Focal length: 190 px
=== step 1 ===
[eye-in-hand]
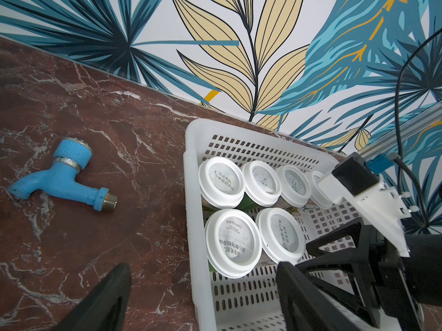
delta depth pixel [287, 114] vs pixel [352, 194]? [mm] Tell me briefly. 376 mm behind.
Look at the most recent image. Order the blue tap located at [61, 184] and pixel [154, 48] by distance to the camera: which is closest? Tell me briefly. That's the blue tap located at [61, 184].
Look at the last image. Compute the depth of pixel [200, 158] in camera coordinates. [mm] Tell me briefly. Its depth is about 293 mm.
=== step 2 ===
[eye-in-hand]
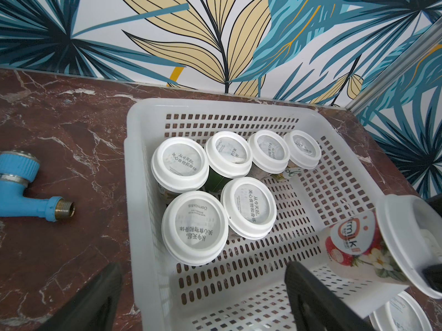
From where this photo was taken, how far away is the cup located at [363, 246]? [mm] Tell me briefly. Looks like 175 mm.
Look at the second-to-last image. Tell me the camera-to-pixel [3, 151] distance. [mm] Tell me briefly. Depth: 205 mm.
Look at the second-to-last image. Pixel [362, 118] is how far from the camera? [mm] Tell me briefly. I'd say 648 mm.
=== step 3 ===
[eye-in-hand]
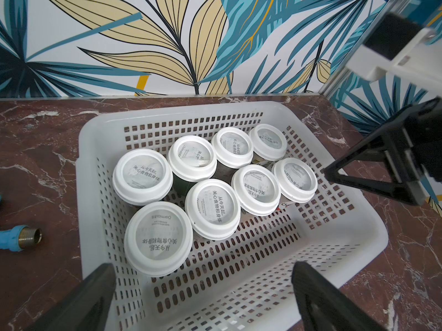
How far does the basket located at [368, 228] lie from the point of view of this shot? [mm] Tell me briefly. Looks like 276 mm.
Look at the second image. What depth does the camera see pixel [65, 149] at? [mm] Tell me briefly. It's roughly 257 mm from the lens.
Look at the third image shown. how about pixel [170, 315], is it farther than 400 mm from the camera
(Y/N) N
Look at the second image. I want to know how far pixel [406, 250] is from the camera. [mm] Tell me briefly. Looks like 145 mm.
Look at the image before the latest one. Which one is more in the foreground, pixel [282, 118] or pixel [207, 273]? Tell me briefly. Pixel [207, 273] is the nearer one.
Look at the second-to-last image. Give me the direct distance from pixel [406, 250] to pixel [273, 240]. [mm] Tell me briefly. Around 179 mm, point to point.
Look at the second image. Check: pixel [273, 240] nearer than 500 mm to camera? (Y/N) Y
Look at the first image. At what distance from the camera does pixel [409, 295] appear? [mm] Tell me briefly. 173 mm.
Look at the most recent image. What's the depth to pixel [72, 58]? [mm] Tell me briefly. Somewhere near 326 mm.
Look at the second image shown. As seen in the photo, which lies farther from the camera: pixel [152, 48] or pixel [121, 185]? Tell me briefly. Pixel [152, 48] is further.
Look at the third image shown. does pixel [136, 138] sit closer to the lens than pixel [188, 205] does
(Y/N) N
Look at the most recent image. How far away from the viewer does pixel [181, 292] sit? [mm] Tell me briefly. Roughly 237 mm.
